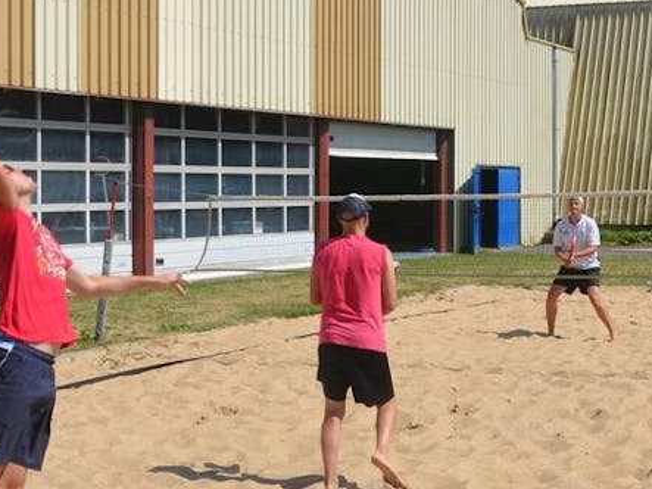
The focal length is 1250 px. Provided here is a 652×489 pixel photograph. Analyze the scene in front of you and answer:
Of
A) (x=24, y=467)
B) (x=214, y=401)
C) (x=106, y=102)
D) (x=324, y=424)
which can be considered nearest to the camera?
(x=24, y=467)

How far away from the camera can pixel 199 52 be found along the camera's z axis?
1897 cm

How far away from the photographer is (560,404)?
8530 millimetres

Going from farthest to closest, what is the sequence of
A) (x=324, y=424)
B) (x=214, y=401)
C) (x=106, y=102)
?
1. (x=106, y=102)
2. (x=214, y=401)
3. (x=324, y=424)

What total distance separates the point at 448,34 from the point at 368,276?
19.9 m

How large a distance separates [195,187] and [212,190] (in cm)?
44

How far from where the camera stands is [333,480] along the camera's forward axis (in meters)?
6.50

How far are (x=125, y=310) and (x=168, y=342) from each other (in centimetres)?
302

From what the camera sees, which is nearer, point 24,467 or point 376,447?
point 24,467

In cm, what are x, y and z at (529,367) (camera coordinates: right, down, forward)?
(168, 102, 1019)

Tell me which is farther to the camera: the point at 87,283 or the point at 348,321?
the point at 348,321

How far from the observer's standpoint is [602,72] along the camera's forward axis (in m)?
31.5

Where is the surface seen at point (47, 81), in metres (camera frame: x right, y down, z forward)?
(-3.57, -2.10, 16.39)

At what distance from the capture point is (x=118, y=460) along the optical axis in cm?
722

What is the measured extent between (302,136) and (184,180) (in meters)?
3.23

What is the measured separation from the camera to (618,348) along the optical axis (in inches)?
448

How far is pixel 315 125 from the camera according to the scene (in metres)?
22.5

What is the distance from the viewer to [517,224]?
91.9 feet

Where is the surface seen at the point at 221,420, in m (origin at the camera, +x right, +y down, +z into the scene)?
(-0.68, 1.16, 8.26)

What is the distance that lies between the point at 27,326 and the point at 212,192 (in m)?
16.2

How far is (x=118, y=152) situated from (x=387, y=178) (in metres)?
11.4

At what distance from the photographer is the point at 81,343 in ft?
39.0

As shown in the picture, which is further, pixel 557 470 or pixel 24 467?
pixel 557 470
